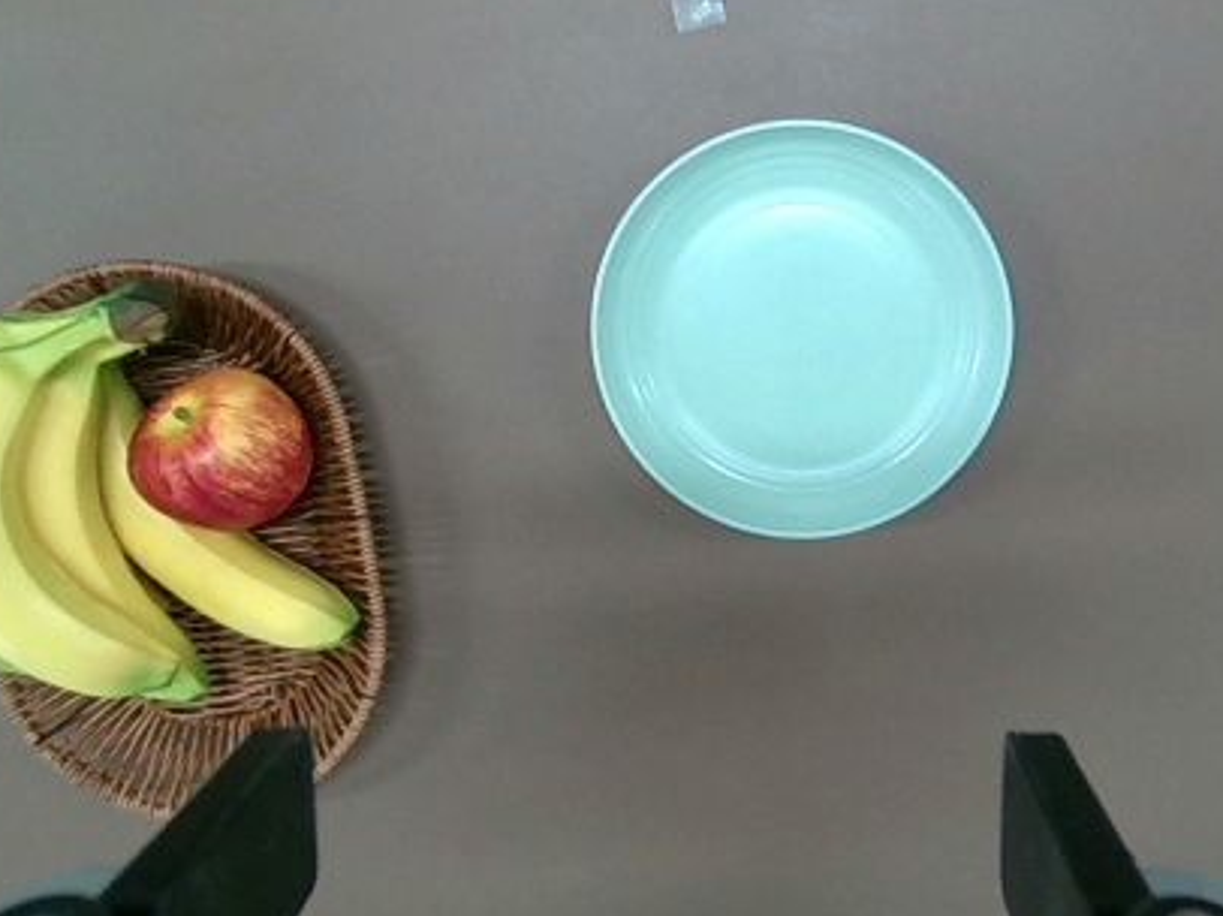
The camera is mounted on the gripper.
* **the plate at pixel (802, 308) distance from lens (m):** 0.567
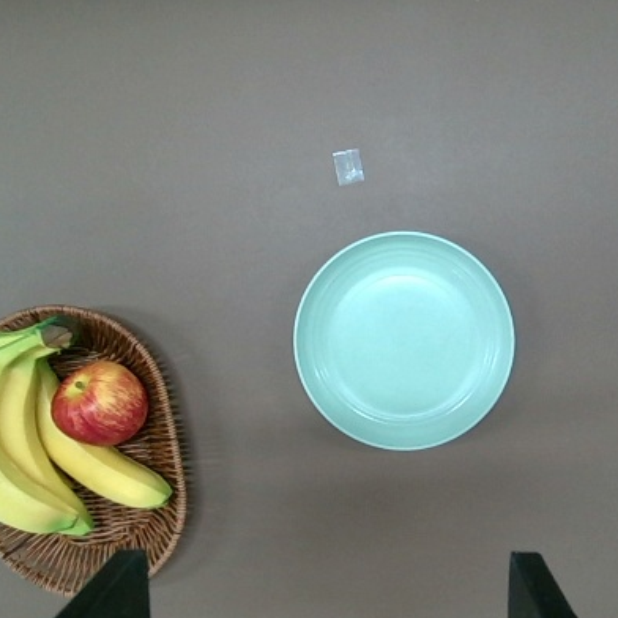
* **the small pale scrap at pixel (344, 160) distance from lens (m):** 0.561
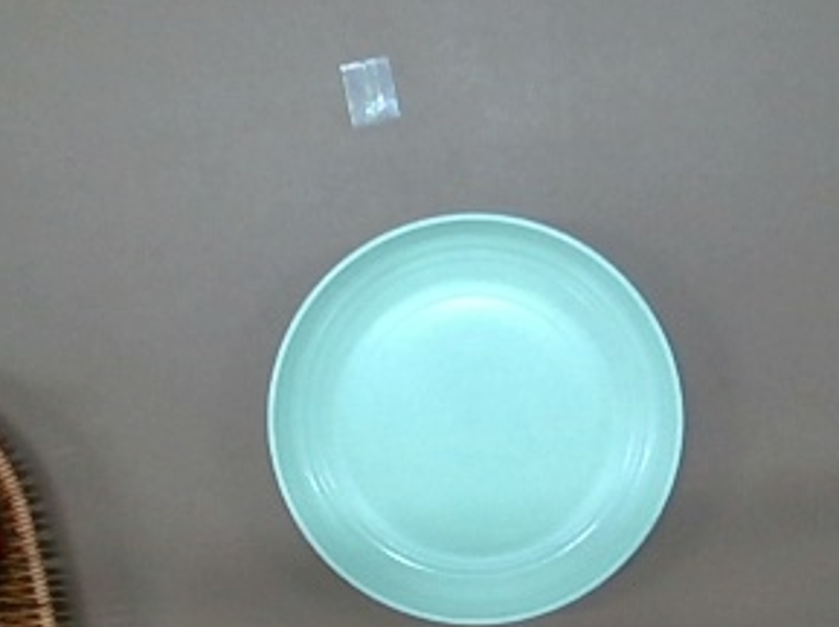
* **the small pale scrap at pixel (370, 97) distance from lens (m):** 0.548
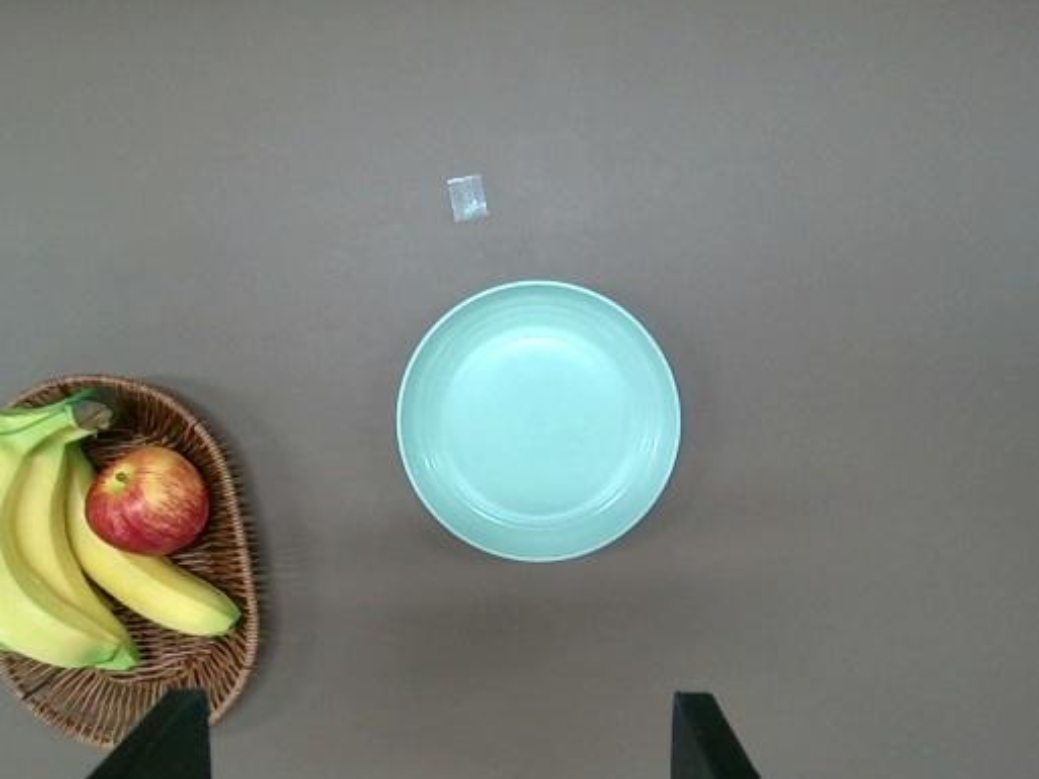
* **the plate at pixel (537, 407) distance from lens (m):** 0.567
